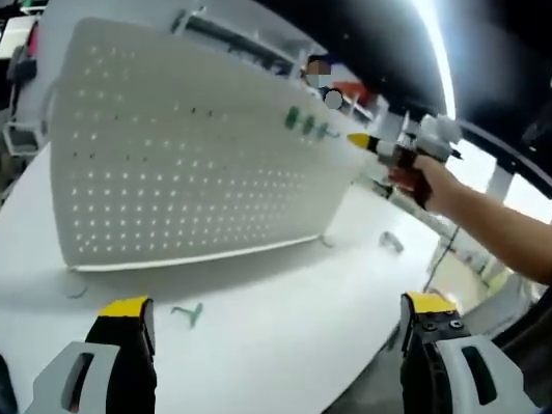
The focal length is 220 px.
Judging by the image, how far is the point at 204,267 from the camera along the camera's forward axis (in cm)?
41.6

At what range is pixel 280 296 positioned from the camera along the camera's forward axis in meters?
0.42

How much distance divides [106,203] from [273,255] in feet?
1.31

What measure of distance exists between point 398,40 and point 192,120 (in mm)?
3514

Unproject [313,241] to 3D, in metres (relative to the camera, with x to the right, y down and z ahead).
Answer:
(0.120, 0.109, 0.690)

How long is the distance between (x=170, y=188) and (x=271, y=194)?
0.21 m

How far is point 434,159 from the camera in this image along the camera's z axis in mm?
272

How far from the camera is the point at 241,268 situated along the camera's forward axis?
45.8 centimetres

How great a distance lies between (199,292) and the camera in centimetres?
35.6

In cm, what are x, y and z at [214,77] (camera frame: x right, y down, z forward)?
(-8.3, -17.3, 25.1)

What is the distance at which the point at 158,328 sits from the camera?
10.05 inches

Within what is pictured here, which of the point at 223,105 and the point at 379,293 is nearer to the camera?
the point at 223,105

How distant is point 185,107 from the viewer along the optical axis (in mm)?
251

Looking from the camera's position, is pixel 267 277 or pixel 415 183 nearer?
pixel 415 183

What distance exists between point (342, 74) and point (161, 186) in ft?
14.36

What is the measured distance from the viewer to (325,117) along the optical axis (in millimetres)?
431

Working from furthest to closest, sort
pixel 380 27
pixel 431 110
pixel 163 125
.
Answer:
pixel 431 110
pixel 380 27
pixel 163 125

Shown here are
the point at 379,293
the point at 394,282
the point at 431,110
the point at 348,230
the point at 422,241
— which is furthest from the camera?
the point at 431,110

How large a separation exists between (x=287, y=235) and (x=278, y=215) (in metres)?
0.10

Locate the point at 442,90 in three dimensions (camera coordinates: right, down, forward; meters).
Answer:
(3.145, -2.123, 2.817)

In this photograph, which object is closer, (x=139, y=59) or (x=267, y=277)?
(x=139, y=59)

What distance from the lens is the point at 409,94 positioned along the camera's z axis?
3668 millimetres

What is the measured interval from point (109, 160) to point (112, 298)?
0.21m
